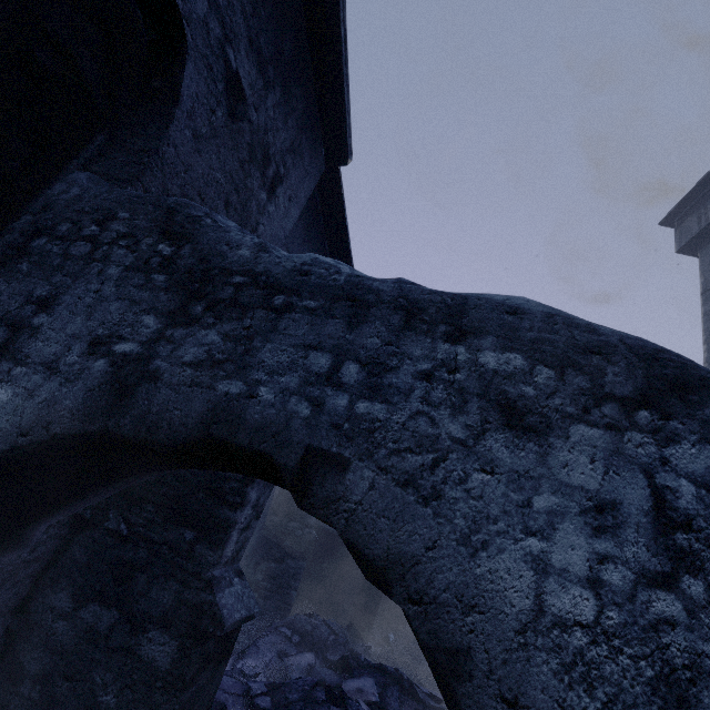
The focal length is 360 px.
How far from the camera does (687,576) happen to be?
36.4 inches

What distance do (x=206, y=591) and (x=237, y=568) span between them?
542 mm

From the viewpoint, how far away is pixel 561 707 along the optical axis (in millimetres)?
831

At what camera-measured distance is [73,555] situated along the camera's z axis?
8.31 feet

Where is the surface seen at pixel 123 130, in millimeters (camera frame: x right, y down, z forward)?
(-1642, -1594, 2520)

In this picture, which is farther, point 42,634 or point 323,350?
point 42,634

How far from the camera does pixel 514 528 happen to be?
1021 millimetres

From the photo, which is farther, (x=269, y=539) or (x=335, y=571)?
(x=335, y=571)

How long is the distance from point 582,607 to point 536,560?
0.45 feet

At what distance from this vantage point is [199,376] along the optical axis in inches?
56.4

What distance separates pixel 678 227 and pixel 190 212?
15.5 meters

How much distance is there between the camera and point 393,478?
113 centimetres

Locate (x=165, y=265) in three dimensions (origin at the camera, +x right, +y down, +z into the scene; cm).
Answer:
(-95, -45, 178)

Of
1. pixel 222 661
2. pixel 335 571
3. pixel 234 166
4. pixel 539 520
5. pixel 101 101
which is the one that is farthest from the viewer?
pixel 335 571

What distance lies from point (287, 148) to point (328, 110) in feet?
2.79

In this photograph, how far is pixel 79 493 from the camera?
193cm

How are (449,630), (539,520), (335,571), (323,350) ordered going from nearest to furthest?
(449,630) → (539,520) → (323,350) → (335,571)

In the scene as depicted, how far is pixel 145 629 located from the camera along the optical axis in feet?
7.59

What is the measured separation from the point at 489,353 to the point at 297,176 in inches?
157

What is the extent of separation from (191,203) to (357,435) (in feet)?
5.61

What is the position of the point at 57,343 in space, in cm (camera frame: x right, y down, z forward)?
(-137, -5, 163)

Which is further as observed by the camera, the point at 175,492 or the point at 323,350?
the point at 175,492

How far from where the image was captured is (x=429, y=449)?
1.16 meters
